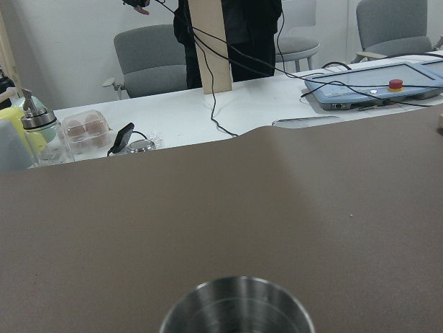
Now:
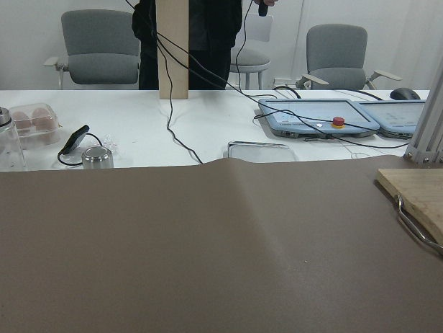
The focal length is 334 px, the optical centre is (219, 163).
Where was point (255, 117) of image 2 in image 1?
[302, 96]
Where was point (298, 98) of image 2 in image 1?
[348, 70]
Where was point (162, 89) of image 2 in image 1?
[205, 84]
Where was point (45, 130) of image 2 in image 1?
[97, 133]
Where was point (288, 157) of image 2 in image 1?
hidden
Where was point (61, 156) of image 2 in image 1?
[110, 154]
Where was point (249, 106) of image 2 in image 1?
[295, 87]
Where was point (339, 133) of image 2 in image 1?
[398, 97]
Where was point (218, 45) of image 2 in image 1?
[259, 35]
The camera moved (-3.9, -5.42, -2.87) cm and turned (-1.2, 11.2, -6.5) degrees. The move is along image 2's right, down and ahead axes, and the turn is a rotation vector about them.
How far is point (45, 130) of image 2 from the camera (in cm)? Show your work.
In image 1: (97, 133)
Lens distortion: small
With the camera's turn undone = (97, 133) rotated by (1.2, -11.2, 6.5) degrees = (21, 104)
Parallax in y = 104 - 130 = -26 px
Pixels from centre = 104 - 163 = -59 px
Depth = (focal length * move down - pixels from centre * move ahead) / parallax = (334 * (-5.42) - (-59) * (-2.87)) / (-26) = (-1810.28 - 169.33) / (-26) = -1979.61 / (-26) = 76.1 cm
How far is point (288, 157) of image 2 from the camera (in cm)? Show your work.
In image 1: hidden, so can't triangulate
Estimated depth ≈ 71.4 cm
